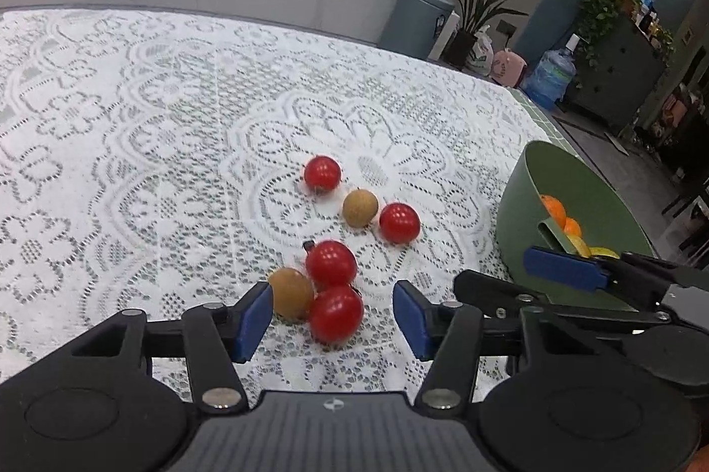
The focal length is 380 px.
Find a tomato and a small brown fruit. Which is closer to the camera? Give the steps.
Tomato: at (337, 309), depth ≈ 19.8 cm
Small brown fruit: at (360, 206), depth ≈ 26.9 cm
Depths: 19.8 < 26.9
Closer: tomato
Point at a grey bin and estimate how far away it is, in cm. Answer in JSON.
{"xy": [421, 11], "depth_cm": 147.7}
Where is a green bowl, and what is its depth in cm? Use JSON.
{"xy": [546, 167], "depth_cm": 35.2}
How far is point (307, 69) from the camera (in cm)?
43.3
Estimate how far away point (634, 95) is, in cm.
251.2
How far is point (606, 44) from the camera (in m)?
2.067
